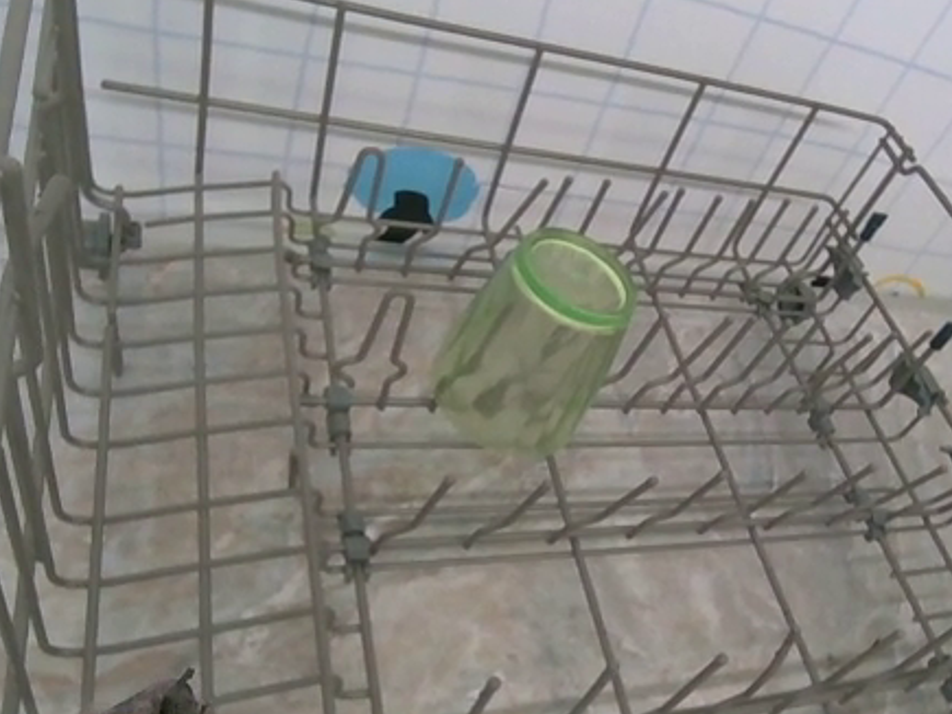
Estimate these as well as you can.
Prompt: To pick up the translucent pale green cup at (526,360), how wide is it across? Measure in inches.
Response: roughly 2.8 in

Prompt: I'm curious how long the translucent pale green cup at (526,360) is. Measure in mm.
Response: roughly 115 mm

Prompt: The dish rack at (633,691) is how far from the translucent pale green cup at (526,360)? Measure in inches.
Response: roughly 6.8 in

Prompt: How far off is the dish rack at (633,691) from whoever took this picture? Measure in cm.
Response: roughly 42.9 cm

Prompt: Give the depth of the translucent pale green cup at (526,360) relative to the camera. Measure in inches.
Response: roughly 15.6 in

